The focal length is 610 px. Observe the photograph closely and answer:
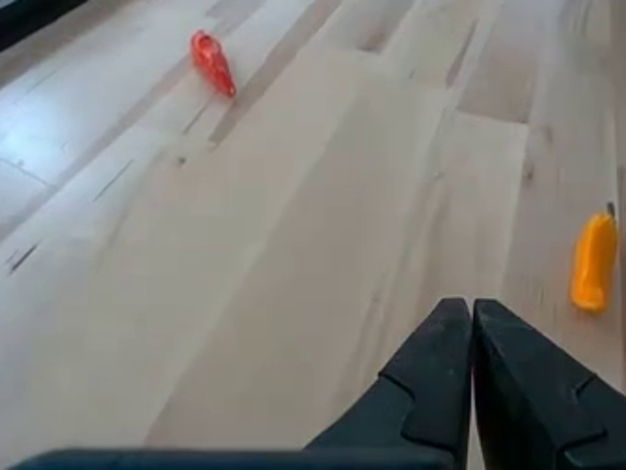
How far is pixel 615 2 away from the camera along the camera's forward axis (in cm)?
40.8

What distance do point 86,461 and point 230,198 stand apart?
0.218 m

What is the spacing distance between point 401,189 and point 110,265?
0.115m

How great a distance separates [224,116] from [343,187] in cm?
7.7

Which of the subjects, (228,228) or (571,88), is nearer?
(228,228)

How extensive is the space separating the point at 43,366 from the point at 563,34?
34.0 cm

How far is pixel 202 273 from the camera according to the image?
0.223 metres

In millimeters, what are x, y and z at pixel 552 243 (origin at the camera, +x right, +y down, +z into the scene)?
(95, 3, 228)

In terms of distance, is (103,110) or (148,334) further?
(103,110)

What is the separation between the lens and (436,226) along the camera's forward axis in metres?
0.238

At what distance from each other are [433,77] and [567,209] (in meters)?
0.119

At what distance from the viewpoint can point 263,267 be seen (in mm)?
224

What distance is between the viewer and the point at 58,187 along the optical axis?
10.20 inches

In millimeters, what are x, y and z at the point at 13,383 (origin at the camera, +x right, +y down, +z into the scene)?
(-86, 43, 193)

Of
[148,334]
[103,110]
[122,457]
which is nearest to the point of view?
[122,457]

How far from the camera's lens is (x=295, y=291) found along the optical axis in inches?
8.47

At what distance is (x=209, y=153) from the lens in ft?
0.900

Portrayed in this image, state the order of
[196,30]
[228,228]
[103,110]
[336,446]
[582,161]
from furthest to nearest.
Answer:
[196,30]
[103,110]
[582,161]
[228,228]
[336,446]

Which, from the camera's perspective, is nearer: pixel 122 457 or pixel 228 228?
pixel 122 457

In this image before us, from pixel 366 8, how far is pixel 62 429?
12.14 inches

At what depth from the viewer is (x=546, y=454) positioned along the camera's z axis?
0.197 ft

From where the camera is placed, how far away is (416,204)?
0.812ft

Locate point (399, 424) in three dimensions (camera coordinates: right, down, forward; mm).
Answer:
(9, 20, 62)
